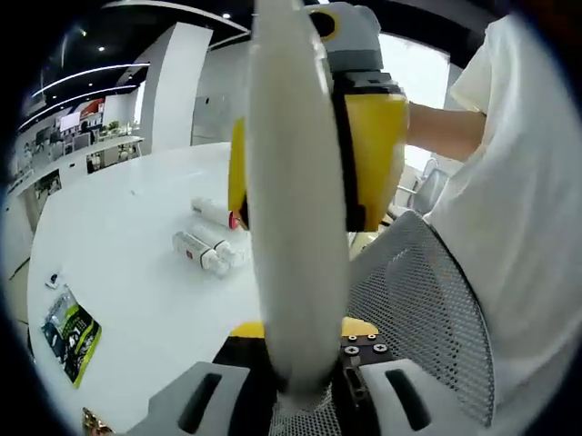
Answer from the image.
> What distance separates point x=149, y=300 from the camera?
193 mm
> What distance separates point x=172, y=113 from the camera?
1869 mm
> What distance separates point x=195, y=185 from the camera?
527 mm
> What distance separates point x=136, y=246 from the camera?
262 mm
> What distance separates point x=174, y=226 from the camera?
339 mm
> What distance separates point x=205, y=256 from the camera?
261 mm
